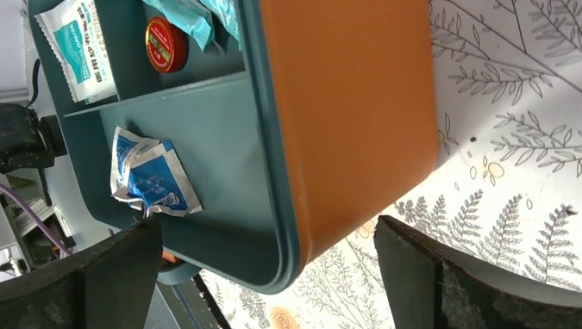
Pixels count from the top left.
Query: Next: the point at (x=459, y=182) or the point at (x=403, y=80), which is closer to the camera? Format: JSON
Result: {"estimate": "point at (x=403, y=80)"}
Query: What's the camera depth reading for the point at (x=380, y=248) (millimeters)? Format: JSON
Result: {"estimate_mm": 143}
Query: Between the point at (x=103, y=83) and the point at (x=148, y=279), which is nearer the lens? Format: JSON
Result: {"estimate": "point at (x=148, y=279)"}
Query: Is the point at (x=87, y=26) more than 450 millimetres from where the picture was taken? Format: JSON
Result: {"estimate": false}
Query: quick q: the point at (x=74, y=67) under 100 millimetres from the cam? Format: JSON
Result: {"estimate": false}
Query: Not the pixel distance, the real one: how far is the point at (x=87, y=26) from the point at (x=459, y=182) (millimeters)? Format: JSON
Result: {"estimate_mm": 233}
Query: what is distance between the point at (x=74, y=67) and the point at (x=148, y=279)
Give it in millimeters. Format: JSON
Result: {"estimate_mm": 183}
